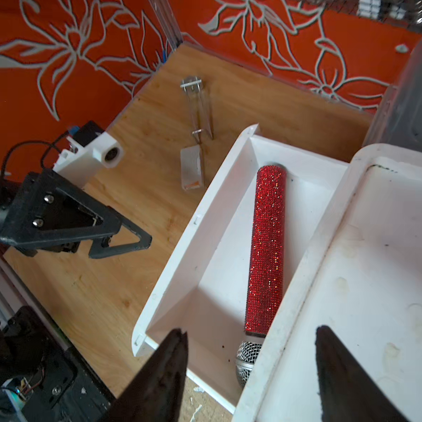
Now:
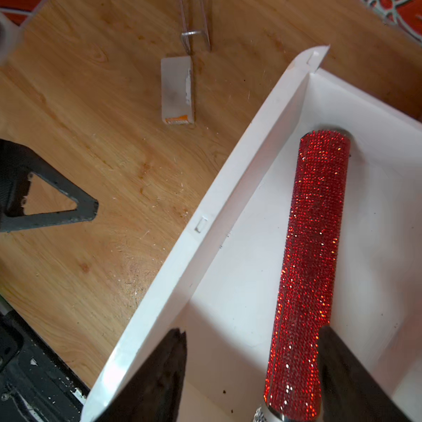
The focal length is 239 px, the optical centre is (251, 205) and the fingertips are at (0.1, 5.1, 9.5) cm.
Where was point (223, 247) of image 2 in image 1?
[218, 248]
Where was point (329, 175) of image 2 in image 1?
[273, 188]
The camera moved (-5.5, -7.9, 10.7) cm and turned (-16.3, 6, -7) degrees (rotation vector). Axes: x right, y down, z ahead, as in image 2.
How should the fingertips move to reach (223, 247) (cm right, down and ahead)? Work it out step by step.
In image 1: (218, 248)
Lens distortion: small
Corrected for the turn = (218, 248) rotated by (16.3, -6, 7) degrees = (191, 174)
Disparity in y = 174 - 247 = -73 px
Pixels from centre = 174 - 205 = -31 px
Depth = (focal length * move down - pixels from centre * move ahead) / disparity = (239 * (-7.9) - (-31) * 10.7) / (-73) = (-1888.1 - (-331.7)) / (-73) = -1556.4 / (-73) = 21.3 cm
Right of the camera ≈ -2.5 cm
Down from the camera ≈ 3.5 cm
Offset = (right, down, depth) - fingertips = (-2.5, 3.5, 21.3) - (0.1, 5.1, 9.5) = (-2.6, -1.6, 11.8) cm
Between the fingers? no
